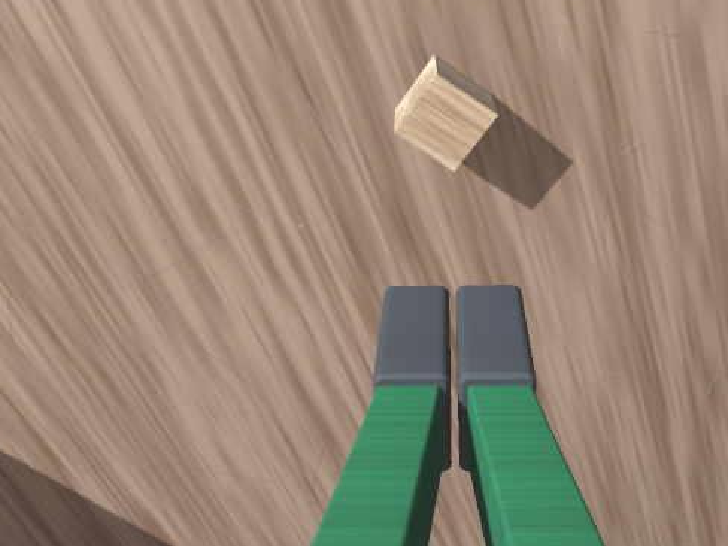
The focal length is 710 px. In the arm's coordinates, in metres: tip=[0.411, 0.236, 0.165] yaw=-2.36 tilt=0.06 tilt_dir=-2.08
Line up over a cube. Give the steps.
Cube: pixel (445, 114)
Spot straight below the gripper: (427, 90)
Offset right in the image: about 0.006 m
Offset up in the image: about -0.007 m
Image right, in the arm's axes = (cos(yaw), sin(yaw)) = (cos(-2.36), sin(-2.36)) = (-0.710, -0.704)
Image up, in the arm's axes = (-sin(yaw), cos(yaw)) = (0.704, -0.710)
Move = offset right * image right + offset up * image up = 0.006 * (-0.710, -0.704) + (-0.007) * (0.704, -0.710) = (-0.009, 0.001) m
Goal = tip + move = (0.411, 0.236) + (-0.009, 0.001) = (0.402, 0.237) m
Length of the move = sqrt((-0.009)^2 + 0.001^2) = 0.009 m
Lined up before the move (within 0.02 m)? 0.009 < 0.02, so yes
